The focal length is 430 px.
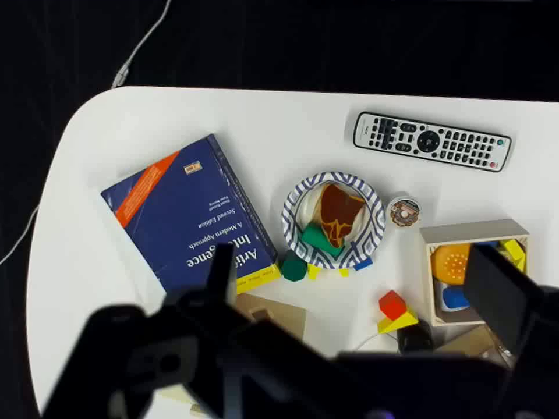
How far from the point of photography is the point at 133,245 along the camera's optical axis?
0.73m

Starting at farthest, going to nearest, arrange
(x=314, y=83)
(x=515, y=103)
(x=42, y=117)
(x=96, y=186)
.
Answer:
(x=42, y=117) → (x=314, y=83) → (x=96, y=186) → (x=515, y=103)

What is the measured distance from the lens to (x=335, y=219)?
62.6 cm

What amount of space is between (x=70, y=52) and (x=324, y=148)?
3.865ft

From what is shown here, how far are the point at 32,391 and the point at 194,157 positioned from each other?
1.85 meters

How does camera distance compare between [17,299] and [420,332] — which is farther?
[17,299]

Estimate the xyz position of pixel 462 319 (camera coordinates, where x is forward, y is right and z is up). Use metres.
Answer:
(0.625, 0.264, -0.160)

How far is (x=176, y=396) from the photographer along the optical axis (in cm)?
79.4

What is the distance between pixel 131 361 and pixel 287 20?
4.444ft

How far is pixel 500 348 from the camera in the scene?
63.8 cm

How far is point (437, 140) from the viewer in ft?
1.95

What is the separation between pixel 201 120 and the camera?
0.65 metres

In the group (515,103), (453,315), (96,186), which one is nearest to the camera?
(515,103)

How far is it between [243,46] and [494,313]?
1.33 metres

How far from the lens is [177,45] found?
1366mm

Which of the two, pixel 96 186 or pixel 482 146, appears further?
pixel 96 186

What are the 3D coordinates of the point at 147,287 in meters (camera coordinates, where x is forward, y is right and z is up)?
(0.748, -0.233, -0.137)

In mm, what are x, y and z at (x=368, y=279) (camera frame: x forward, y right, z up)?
(687, 143, -112)

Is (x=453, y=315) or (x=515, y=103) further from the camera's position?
(x=453, y=315)

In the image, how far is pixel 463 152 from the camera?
23.34 inches

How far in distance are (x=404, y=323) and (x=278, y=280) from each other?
8.28 inches

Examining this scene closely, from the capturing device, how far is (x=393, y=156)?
2.048 feet

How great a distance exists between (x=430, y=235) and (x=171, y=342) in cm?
57.0
